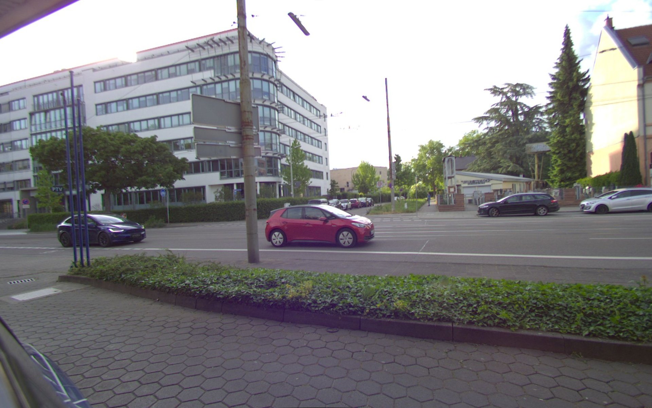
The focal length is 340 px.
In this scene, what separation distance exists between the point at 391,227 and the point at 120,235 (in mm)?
14111

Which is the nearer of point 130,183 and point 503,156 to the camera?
point 130,183

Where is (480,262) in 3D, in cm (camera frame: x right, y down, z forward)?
(403, 146, 858)

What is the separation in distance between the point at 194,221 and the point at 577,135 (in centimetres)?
4197

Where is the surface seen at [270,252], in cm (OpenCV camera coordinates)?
(-179, 171, 1197)

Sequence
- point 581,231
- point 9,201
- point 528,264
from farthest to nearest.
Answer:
1. point 9,201
2. point 581,231
3. point 528,264

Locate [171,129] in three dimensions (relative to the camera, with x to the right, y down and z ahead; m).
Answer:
(-19.44, -9.27, 44.12)

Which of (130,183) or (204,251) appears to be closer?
(204,251)

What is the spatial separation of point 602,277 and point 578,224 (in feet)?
35.1

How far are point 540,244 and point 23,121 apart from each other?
69.6 m

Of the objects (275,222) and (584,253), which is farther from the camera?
(275,222)

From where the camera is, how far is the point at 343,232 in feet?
38.9

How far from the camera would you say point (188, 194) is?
134 feet

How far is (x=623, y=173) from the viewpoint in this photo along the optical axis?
26.7 m

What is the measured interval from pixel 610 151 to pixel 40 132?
72.3 metres

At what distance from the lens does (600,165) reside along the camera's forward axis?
33980 millimetres

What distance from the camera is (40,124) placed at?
168ft

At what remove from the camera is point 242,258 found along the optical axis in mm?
11422

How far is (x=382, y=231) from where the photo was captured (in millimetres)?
16492

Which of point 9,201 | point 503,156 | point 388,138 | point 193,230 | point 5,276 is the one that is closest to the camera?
point 5,276

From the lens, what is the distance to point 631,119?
27572mm

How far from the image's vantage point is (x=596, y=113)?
113 feet

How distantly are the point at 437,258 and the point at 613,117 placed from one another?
32.8 metres
